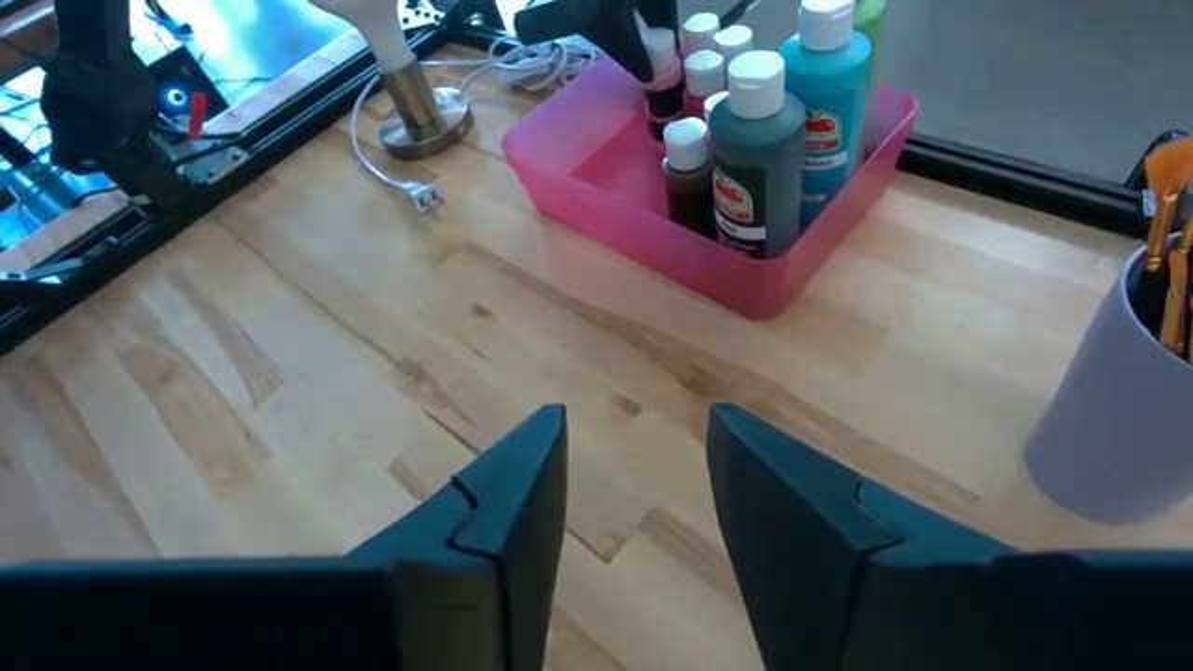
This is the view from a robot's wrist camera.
- Would a 8 centimetres slot accommodate the bottle at (755,122) widthwise?
- yes
- What's the end-to-end length of the bottle at (755,122)? [centimeters]
- I'd say 11.4 centimetres.
- Please compute the straight-line distance between the bottle at (755,122) and the pink tray at (582,151). [centimeters]
- roughly 25.1 centimetres
